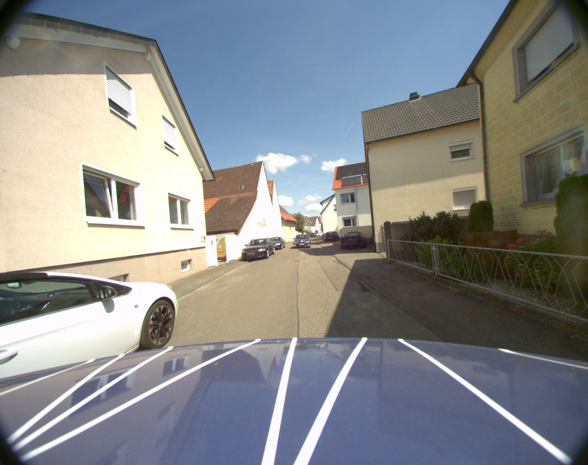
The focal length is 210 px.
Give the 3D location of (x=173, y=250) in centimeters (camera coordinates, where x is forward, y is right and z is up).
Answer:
(810, -476, -63)

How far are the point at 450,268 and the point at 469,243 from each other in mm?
1003

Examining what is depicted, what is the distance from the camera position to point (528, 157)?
5.31 meters

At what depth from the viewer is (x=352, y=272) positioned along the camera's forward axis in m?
8.31

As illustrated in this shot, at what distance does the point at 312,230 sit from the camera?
253 feet

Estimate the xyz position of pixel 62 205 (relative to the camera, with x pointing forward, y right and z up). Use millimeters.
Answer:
(4377, -4922, 616)

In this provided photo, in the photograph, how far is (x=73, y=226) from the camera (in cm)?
455

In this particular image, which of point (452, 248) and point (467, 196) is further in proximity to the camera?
point (467, 196)

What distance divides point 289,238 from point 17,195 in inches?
1588

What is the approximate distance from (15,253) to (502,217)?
1179 cm

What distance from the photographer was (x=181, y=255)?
341 inches

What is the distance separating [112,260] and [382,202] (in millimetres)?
12199

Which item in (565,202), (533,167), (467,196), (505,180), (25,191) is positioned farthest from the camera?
(467,196)

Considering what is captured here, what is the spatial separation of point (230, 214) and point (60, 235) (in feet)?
46.1

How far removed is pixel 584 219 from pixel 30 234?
30.9 ft

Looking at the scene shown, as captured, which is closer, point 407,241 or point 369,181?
point 407,241

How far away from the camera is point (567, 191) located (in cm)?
343

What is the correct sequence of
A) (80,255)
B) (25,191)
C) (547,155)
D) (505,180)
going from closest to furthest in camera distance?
(25,191) → (80,255) → (547,155) → (505,180)

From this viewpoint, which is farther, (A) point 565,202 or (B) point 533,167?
(B) point 533,167

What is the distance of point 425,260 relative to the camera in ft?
21.0

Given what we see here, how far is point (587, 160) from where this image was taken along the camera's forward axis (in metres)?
3.94

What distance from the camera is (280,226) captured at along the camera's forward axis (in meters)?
37.5

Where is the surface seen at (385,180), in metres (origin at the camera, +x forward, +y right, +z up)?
(11.94, 5.23, 3.11)
